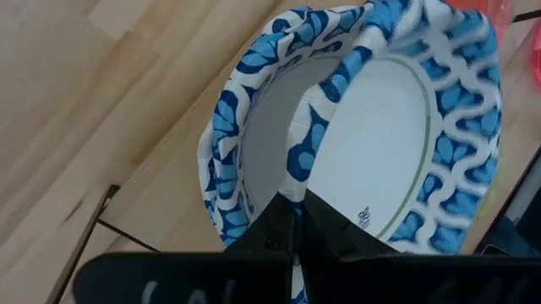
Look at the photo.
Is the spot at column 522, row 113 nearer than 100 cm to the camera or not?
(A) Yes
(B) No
(A)
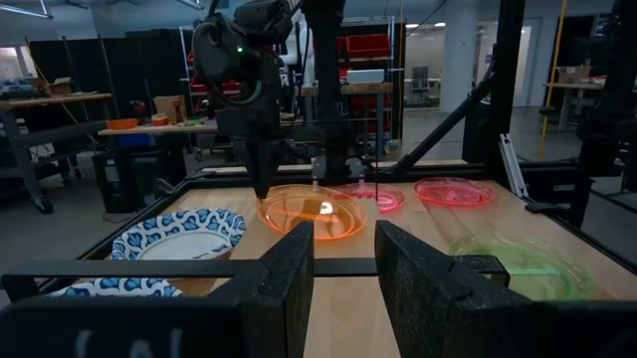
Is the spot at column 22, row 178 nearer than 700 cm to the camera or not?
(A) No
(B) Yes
(B)
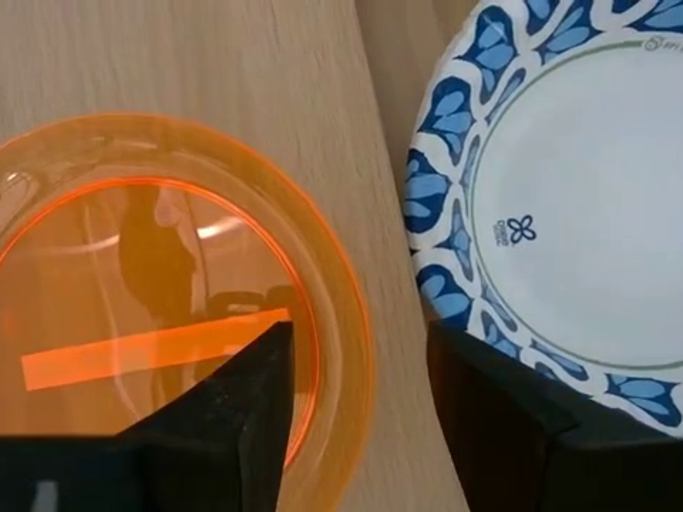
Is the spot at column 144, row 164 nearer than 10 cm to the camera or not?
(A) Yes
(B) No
(B)
